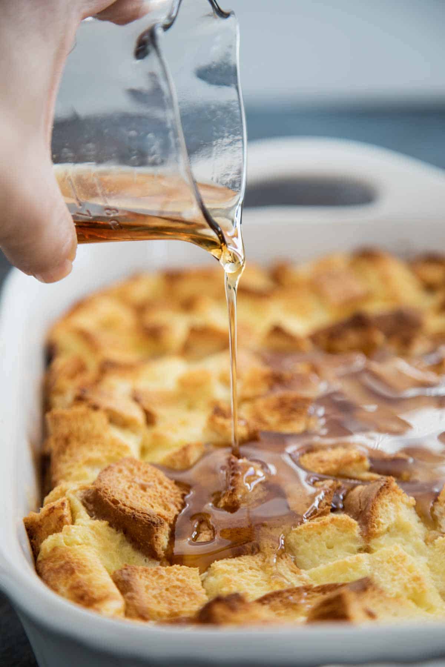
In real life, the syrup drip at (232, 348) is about 2.4 inches long.
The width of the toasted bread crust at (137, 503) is 1.1 inches.
